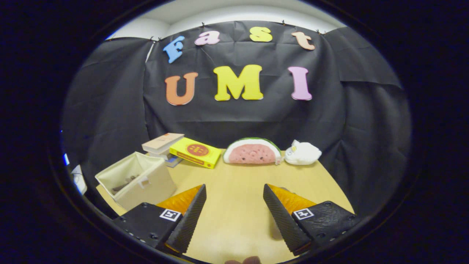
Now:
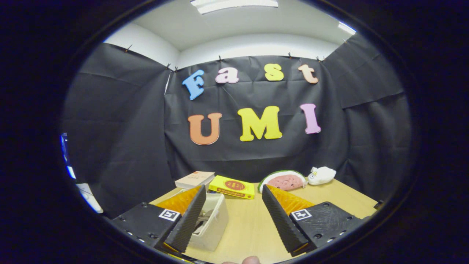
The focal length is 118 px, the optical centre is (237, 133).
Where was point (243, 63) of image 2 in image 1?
[226, 26]
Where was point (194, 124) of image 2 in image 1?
[170, 85]
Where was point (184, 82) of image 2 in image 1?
[164, 48]
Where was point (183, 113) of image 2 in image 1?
[161, 76]
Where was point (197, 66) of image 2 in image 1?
[179, 33]
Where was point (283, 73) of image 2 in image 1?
[272, 36]
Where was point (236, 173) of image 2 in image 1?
[207, 135]
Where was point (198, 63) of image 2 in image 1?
[181, 31]
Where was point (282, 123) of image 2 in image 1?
[264, 84]
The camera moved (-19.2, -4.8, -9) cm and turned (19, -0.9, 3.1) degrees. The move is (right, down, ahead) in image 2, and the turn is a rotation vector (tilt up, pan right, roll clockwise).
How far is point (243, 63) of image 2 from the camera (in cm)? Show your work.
Match in image 1: (226, 26)
Lens distortion: too large to triangulate
Depth by eye ~ 103.3 cm
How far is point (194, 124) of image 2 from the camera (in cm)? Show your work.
Match in image 1: (170, 85)
Lens distortion: too large to triangulate
Depth by eye ~ 105.2 cm
